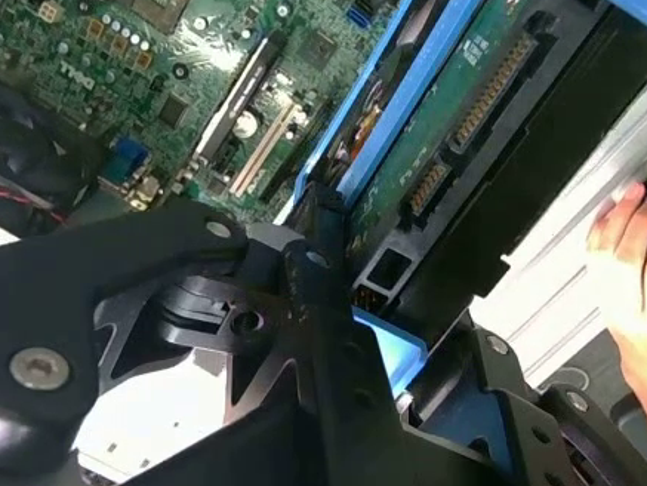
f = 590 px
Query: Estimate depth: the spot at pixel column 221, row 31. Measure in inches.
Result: 16.2in
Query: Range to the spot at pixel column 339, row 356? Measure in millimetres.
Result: 86mm
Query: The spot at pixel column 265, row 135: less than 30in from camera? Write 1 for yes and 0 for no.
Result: 1
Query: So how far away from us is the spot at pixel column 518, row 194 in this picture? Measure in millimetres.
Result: 111mm
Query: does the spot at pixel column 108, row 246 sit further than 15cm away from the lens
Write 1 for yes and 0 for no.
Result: 0
